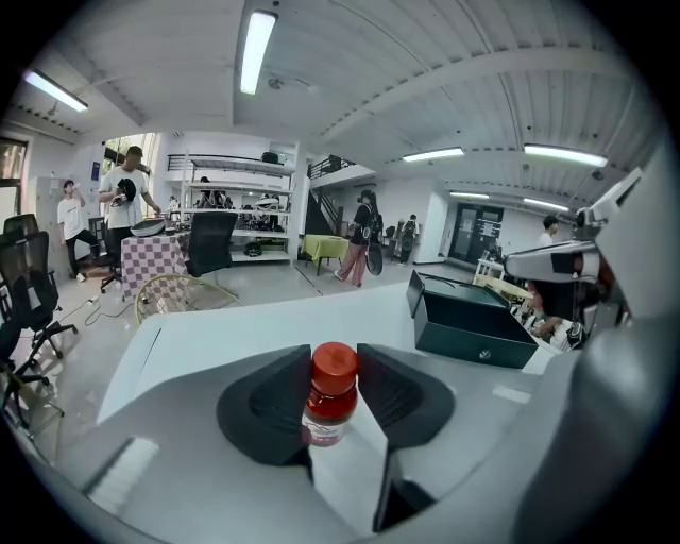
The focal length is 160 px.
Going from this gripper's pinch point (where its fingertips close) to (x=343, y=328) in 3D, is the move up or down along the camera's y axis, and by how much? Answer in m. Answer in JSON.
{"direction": "down", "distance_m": 0.060}

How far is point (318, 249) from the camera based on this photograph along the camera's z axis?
8.950ft

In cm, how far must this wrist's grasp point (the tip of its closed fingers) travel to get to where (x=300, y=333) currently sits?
18.7

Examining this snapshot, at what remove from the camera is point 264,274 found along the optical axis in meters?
2.606

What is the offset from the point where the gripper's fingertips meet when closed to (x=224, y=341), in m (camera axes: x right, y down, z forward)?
(-0.190, 0.064, 0.107)

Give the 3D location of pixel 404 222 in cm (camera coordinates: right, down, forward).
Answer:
(230.4, -162.8, 526.5)

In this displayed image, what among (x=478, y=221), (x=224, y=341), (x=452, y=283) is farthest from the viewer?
(x=478, y=221)

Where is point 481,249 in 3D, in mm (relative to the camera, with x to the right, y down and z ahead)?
(5466, -768, 4922)

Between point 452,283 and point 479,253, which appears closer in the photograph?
point 452,283

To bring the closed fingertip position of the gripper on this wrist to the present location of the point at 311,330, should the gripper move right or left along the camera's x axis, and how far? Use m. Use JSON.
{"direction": "left", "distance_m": 0.055}

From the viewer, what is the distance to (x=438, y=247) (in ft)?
18.027

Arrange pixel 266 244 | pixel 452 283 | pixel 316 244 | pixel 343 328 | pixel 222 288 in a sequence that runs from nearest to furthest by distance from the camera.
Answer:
pixel 343 328 < pixel 452 283 < pixel 222 288 < pixel 316 244 < pixel 266 244

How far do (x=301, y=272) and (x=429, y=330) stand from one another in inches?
113.34

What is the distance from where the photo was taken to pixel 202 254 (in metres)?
1.284

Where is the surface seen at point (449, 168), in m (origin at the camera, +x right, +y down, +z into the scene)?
(3.109, -2.809, 3.521)

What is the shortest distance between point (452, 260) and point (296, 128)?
6.911 metres

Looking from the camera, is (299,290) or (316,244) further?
(316,244)

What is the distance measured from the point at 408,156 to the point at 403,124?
661 mm

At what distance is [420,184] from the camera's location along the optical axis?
183.11 inches

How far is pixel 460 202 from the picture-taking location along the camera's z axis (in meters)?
5.260

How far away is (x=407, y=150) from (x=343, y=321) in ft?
14.710

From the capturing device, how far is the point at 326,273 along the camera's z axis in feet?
10.212

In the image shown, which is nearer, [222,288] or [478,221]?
[222,288]

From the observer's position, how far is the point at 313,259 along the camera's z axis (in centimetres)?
277.4

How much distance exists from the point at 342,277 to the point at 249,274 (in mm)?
1612

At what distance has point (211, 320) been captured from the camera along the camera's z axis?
0.824ft

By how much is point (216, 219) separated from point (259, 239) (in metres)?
2.363
